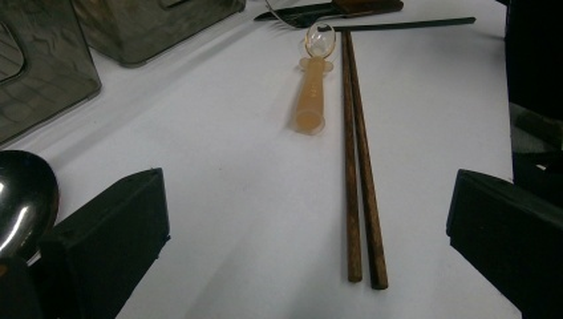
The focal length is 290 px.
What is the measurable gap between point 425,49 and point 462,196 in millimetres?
280

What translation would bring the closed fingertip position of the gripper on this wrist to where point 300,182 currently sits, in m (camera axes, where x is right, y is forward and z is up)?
(0.001, 0.052, -0.006)

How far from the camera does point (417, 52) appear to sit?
0.30 m

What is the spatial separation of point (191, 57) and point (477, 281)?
0.23 meters

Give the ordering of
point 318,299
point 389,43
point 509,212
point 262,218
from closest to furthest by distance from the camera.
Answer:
point 509,212, point 318,299, point 262,218, point 389,43

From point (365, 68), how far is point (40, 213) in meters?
0.25

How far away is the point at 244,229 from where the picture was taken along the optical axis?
142mm

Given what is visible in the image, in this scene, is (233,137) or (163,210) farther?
(233,137)

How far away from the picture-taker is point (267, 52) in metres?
0.25

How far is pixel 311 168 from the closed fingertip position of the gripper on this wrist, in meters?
0.06

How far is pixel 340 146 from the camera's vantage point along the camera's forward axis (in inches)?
7.45

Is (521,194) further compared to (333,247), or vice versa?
(333,247)

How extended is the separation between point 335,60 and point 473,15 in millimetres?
281

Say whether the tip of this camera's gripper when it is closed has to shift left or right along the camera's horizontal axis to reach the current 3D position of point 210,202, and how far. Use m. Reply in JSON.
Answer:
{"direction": "left", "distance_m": 0.046}

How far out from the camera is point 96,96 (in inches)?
7.13

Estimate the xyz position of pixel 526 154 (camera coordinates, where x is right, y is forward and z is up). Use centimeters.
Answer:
(87.5, 102.2, 1.7)

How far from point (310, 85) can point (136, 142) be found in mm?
119

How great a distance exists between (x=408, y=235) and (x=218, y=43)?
0.20 metres

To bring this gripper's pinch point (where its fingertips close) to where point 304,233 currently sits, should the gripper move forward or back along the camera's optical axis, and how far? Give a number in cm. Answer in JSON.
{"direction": "forward", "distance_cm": 3.2}

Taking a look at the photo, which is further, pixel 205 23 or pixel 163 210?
pixel 205 23

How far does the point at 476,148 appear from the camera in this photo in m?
0.21

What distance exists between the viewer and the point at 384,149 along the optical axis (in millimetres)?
195

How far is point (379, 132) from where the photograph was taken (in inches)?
8.09

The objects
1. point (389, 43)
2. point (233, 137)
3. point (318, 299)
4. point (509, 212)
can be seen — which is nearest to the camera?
point (509, 212)

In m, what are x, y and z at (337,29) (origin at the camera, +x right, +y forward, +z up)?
(0.058, 0.295, 0.133)

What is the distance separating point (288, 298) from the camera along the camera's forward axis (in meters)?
0.12

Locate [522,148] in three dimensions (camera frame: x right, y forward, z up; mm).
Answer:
(884, 1050, 42)
